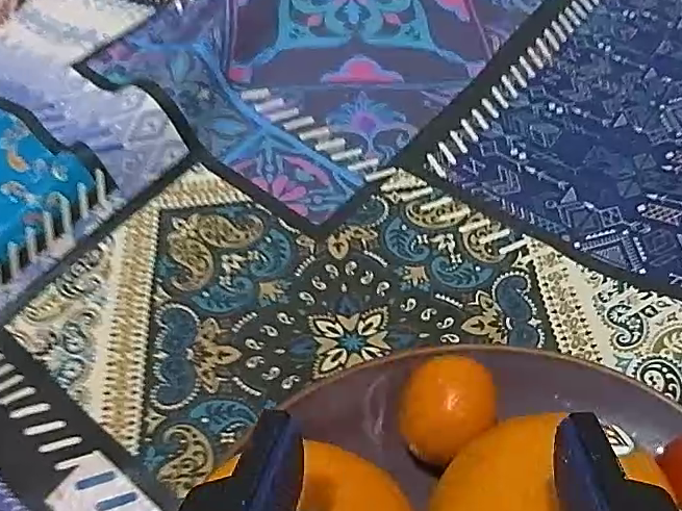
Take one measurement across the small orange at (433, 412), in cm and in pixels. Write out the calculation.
Actual size ≈ 3.2 cm
Edge pixels: (404, 438), (486, 368)
Apparent size = sqrt((486 - 404)^2 + (438 - 368)^2) = 108 px
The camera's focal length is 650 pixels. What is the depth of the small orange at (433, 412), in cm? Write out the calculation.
Distance from the camera = focal length * actual size / apparent size = 650 * 3.2 / 108 = 19.3 cm
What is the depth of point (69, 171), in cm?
24.2
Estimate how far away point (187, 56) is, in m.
0.285
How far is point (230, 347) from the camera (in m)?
0.229
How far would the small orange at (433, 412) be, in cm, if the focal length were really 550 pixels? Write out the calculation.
Distance from the camera = focal length * actual size / apparent size = 550 * 3.2 / 108 = 16.3 cm
